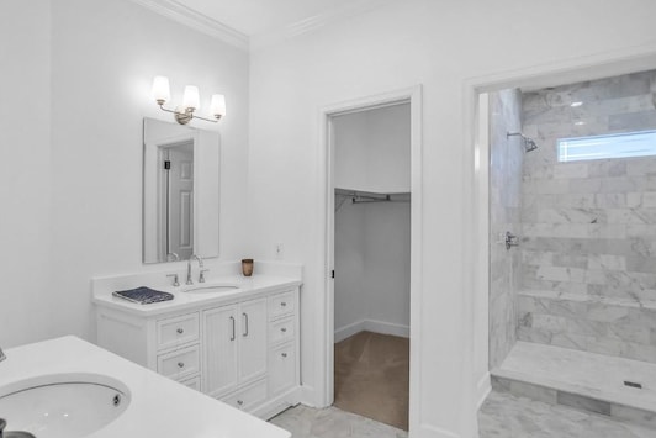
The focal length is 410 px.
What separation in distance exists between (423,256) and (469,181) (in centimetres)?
49

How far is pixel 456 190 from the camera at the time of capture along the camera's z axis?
230 centimetres

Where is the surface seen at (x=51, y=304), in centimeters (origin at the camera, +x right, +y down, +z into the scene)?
(-146, 45, 206)

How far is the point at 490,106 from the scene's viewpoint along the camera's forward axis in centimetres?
307

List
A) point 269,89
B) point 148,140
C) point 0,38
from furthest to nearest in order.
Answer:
point 269,89, point 148,140, point 0,38

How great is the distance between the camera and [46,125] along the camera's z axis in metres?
2.04

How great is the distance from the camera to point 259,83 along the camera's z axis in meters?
3.20

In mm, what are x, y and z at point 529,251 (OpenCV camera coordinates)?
(2013, 326, 4219)

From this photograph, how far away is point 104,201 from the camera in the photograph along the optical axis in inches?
91.2

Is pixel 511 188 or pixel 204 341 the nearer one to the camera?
pixel 204 341

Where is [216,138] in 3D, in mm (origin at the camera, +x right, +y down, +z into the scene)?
(-822, -586, 2974)

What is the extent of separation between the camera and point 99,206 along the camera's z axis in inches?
90.3

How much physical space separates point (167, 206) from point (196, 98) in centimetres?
75

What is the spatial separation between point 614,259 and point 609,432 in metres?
1.82

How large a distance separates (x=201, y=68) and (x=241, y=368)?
206cm

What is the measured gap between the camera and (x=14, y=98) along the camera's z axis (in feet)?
6.29

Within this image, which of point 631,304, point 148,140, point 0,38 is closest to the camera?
point 0,38

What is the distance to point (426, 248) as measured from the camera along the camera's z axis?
2.40 m

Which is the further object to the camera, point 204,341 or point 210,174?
point 210,174

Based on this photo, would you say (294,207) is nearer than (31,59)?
No

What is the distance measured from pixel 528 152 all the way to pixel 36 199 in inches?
164

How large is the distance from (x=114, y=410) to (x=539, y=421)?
8.50ft

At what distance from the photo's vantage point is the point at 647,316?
3634 mm
